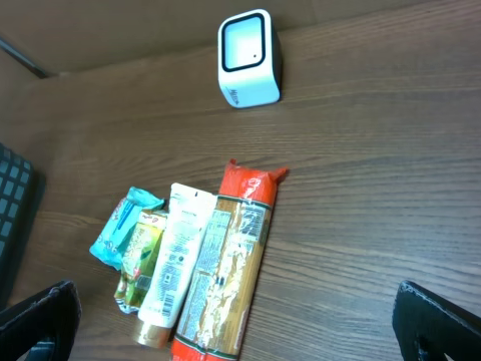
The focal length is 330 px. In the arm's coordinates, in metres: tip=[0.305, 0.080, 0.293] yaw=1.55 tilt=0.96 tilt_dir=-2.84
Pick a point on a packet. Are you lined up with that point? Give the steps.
Packet: pixel (142, 250)
Where the gripper would land if lowered vertically: (350, 329)
Offset right in the image ≈ -0.255 m
Offset up in the image ≈ 0.099 m
Image right, in the arm's axes = (cos(yaw), sin(yaw)) = (cos(1.55), sin(1.55)) = (0.021, 1.000)
Image up, in the arm's axes = (-sin(yaw), cos(yaw)) = (-1.000, 0.021)
Move = offset right × image right + offset up × image up = -0.255 × (0.021, 1.000) + 0.099 × (-1.000, 0.021) = (-0.104, -0.253) m
Goal = tip + move = (0.305, 0.080) + (-0.104, -0.253) = (0.201, -0.173) m
Distance to move = √((-0.104)² + (-0.253)²) = 0.274 m
Lined up (within 0.02 m)? 0.274 ≥ 0.02, so no
